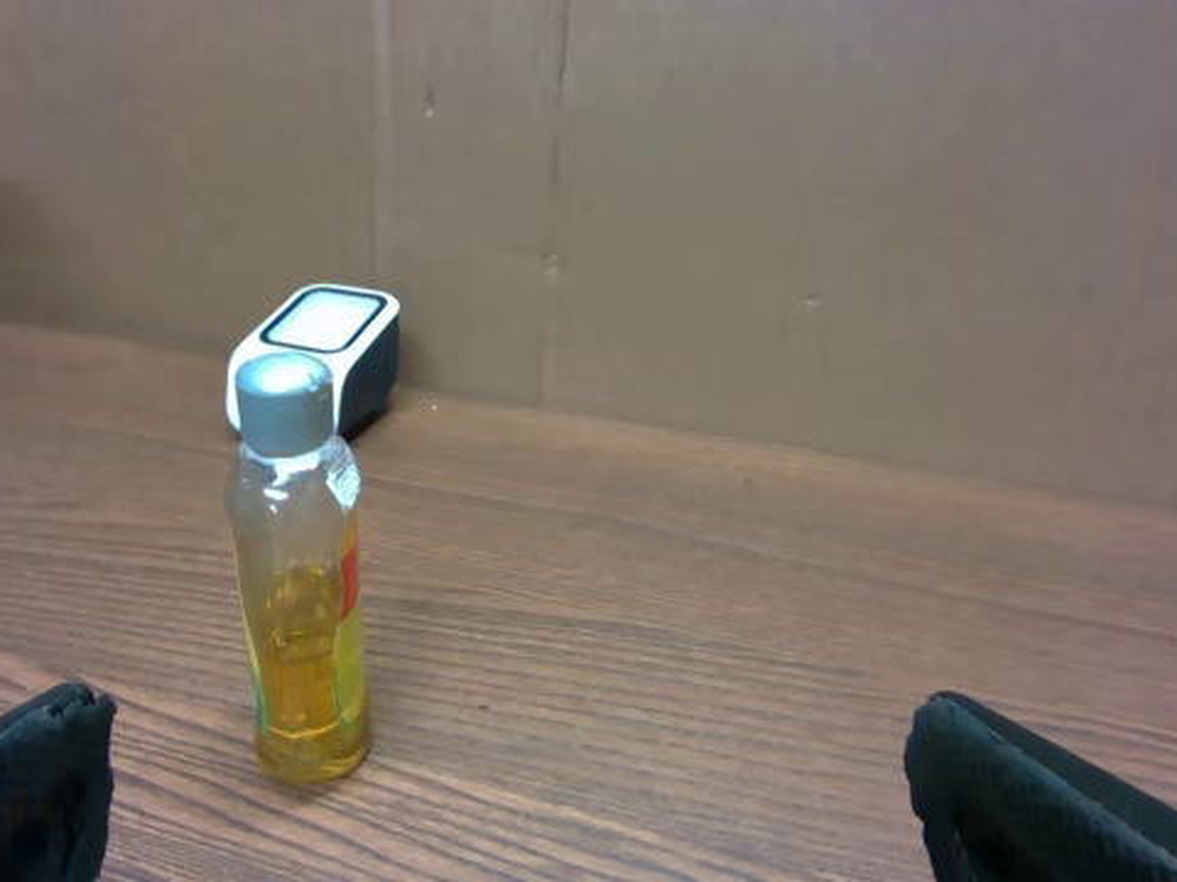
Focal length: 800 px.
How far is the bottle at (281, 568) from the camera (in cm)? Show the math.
Real size ≈ 4.0 cm
Opposite edges: (238, 570), (356, 565)
Size in pixels = √((356 − 238)² + (570 − 565)²) = 118 px
Distance = focal length × real size ÷ size in pixels = 800 × 4.0 ÷ 118 = 27.1 cm
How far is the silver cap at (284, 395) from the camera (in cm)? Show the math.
Real size ≈ 3.3 cm
Opposite edges: (282, 353), (288, 453)
Size in pixels = √((288 − 282)² + (453 − 353)²) = 100 px
Distance = focal length × real size ÷ size in pixels = 800 × 3.3 ÷ 100 = 26.4 cm
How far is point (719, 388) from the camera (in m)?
0.61
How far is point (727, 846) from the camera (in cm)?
29.4
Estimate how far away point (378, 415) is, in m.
0.62
